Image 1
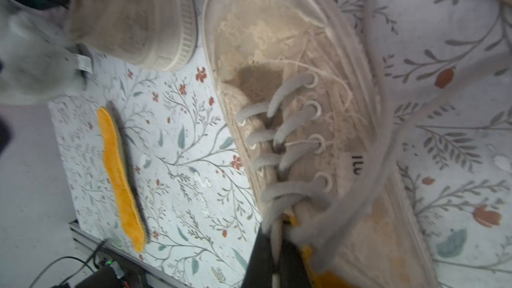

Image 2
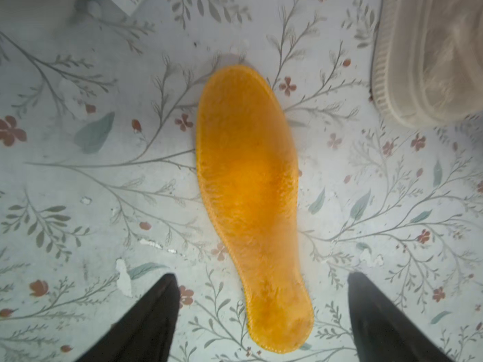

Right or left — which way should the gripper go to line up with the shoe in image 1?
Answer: left
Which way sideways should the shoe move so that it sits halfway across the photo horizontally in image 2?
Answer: left
